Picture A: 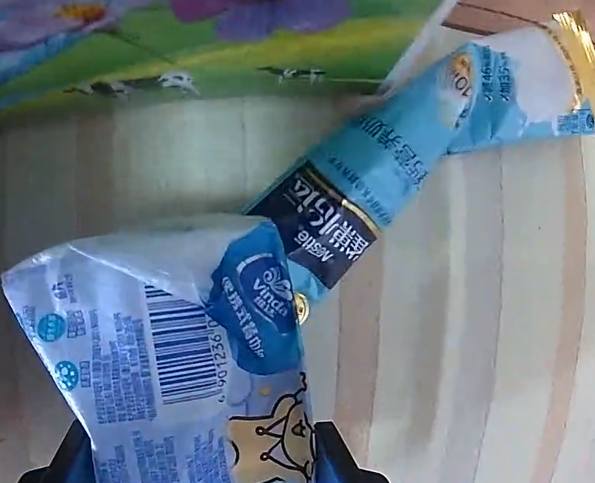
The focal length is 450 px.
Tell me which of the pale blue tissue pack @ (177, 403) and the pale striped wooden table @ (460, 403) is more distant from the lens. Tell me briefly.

the pale striped wooden table

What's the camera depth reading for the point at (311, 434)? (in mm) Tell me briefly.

Estimated at 104mm.

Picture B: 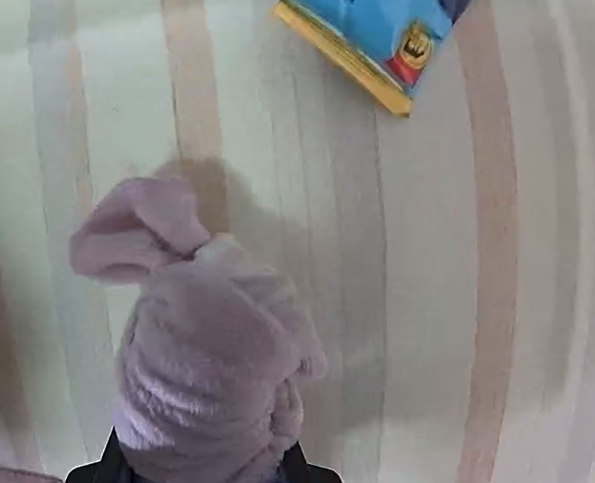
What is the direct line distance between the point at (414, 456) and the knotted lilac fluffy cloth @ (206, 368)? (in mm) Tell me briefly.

About 108mm apart.

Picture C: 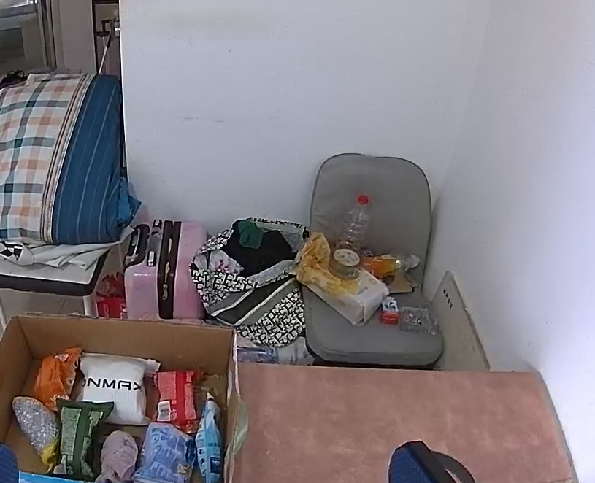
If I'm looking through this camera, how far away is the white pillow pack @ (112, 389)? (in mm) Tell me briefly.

565mm, roughly.

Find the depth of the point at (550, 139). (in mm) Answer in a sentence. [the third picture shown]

It's roughly 873mm from the lens.

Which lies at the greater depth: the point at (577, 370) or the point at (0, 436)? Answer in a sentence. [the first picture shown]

It would be the point at (577, 370).

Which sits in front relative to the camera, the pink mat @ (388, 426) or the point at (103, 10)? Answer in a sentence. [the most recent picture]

Pretty sure it's the pink mat @ (388, 426).

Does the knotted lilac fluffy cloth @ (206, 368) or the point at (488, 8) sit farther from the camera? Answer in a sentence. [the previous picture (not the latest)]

It would be the point at (488, 8).

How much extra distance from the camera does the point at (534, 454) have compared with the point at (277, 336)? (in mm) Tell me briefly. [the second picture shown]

Something like 57mm.

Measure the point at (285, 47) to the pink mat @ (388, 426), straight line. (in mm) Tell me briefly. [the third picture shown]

About 972mm apart.

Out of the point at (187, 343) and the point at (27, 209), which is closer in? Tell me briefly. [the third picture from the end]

The point at (187, 343), by the look of it.

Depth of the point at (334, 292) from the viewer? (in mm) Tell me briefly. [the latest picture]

1269mm or so.

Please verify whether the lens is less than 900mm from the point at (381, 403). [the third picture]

yep

